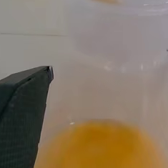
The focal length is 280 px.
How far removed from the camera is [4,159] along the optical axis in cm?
7.0

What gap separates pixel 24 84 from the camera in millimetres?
83

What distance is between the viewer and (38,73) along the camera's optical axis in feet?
0.316

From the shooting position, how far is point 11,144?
0.072 metres

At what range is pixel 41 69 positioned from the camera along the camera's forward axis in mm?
99

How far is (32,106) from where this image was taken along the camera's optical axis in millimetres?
87

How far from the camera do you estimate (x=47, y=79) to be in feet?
0.345

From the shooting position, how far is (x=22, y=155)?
0.079m

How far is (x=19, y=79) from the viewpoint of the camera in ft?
0.277

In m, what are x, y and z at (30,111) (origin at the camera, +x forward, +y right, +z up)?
(0.085, -0.015, -0.008)
